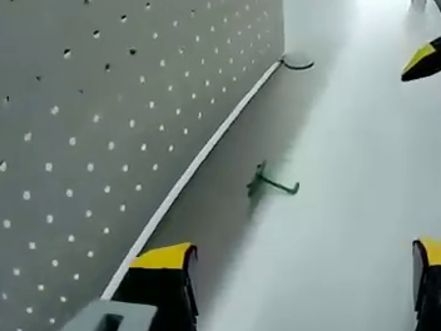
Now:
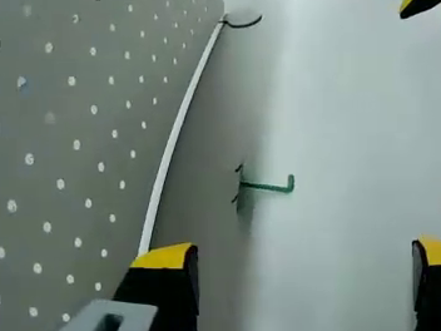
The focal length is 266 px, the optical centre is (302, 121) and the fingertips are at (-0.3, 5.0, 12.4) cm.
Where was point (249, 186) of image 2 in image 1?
[264, 180]
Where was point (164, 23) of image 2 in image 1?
[222, 57]
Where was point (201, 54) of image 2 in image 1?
[250, 87]
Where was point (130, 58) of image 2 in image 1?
[189, 76]
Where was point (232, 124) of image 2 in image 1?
[263, 140]
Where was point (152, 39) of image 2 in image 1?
[208, 67]
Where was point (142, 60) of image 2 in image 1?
[197, 81]
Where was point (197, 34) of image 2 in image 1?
[248, 72]
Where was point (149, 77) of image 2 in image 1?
[200, 95]
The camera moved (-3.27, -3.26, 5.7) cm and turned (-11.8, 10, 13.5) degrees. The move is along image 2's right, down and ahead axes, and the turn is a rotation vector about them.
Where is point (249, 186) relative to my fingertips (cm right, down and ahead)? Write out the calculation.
In image 1: (264, 180)
Lens distortion: small
With the camera's turn undone = (264, 180) rotated by (11.8, -10, -13.5) degrees = (226, 139)
Disparity in y = 139 - 186 = -47 px
Pixels from centre = 139 - 121 = 18 px
Depth = (focal length × move down - pixels from centre × move ahead) / disparity = (266 × (-3.26) - 18 × 5.7) / (-47) = (-867.16 - 102.6) / (-47) = -969.76 / (-47) = 20.6 cm
Right of the camera ≈ -4.3 cm
Down from the camera ≈ 5.2 cm
Offset = (right, down, depth) - fingertips = (-4.3, 5.2, 20.6) - (-0.3, 5.0, 12.4) = (-4.0, 0.2, 8.2) cm
Between the fingers? no
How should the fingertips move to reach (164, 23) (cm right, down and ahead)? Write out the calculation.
In image 1: (222, 57)
Lens distortion: too large to triangulate
Depth ≈ 20.6 cm
Right of the camera ≈ -12.5 cm
Down from the camera ≈ -9.0 cm
Offset = (right, down, depth) - fingertips = (-12.5, -9.0, 20.6) - (-0.3, 5.0, 12.4) = (-12.2, -14.0, 8.2) cm
Between the fingers? no
